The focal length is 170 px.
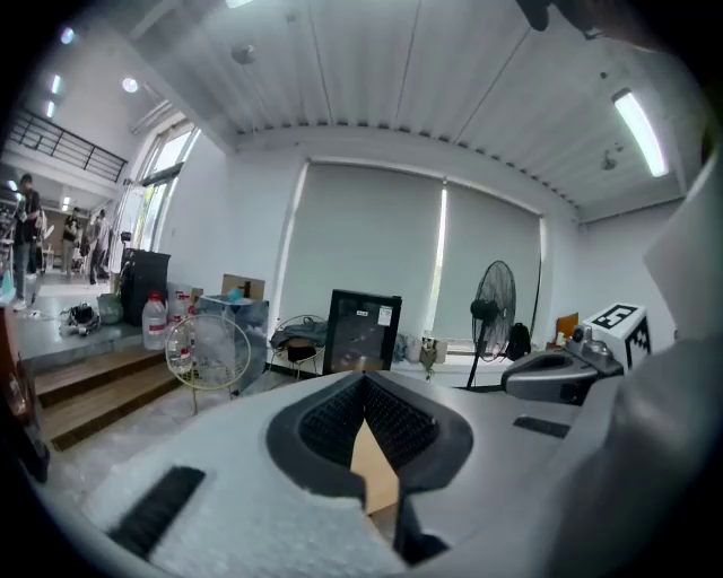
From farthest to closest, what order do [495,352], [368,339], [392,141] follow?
[495,352], [392,141], [368,339]

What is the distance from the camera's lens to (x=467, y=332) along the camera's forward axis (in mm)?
1854

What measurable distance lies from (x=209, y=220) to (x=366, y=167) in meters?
2.121

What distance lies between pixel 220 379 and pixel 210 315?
1.911ft

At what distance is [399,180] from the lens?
6.071 ft

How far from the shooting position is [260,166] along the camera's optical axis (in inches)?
65.61

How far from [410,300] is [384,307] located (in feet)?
3.452

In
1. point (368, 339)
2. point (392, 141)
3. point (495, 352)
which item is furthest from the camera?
point (495, 352)

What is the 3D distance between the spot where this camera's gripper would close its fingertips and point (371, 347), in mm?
840

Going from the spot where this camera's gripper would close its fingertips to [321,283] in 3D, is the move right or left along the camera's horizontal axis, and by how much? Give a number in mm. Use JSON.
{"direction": "left", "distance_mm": 445}

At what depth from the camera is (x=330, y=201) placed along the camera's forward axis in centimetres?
185.8

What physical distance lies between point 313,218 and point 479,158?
2199 millimetres

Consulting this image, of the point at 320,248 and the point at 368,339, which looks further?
the point at 320,248

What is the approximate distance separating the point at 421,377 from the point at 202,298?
2215 mm

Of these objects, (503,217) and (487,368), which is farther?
(503,217)

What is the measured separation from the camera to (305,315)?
1698mm

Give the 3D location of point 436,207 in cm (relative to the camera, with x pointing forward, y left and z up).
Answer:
(184.7, -91.3, 97.2)

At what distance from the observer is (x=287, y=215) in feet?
5.651

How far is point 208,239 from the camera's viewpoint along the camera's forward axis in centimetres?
167.5

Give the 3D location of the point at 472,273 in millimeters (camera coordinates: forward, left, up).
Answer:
(1848, -1356, 165)

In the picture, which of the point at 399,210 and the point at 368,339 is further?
the point at 399,210

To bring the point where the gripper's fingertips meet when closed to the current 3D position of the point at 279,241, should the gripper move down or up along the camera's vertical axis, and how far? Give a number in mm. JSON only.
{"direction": "up", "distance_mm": 545}

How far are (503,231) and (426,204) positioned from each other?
3.774ft

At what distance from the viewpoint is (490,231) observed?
1836 millimetres

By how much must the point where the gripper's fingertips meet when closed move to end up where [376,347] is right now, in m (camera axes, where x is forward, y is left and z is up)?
(0.788, -0.078, -0.275)

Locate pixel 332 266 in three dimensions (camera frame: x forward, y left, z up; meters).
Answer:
(1.849, 0.312, 0.225)

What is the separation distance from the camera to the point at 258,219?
166.9 centimetres
